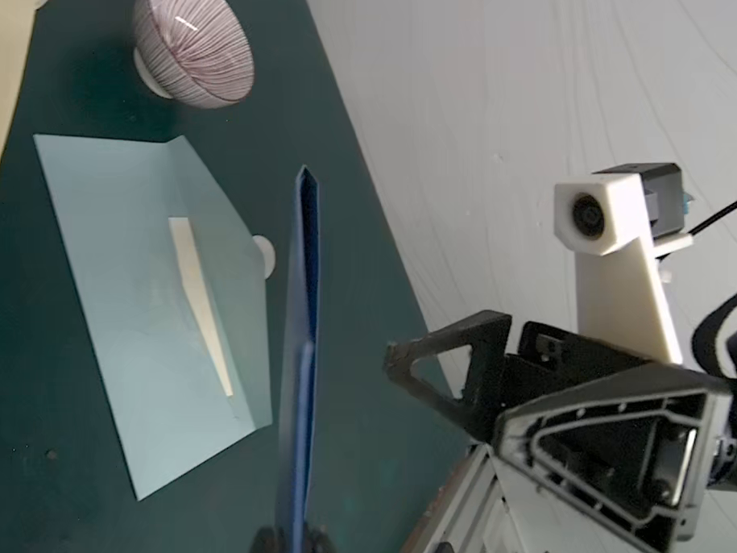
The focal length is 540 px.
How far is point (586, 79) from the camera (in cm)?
64.0
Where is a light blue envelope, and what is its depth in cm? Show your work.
Location: (123, 186)
Opposite edges: (132, 141), (219, 450)
Apparent size = √((219 − 132)² + (450 − 141)²) = 321 px
Actual size ≈ 25.2 cm
Distance = focal length × actual size / apparent size = 540 × 25.2 / 321 = 42.4 cm
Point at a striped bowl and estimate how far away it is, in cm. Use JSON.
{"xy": [193, 39], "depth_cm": 51.5}
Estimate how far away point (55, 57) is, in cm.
43.1
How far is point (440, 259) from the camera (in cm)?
73.2
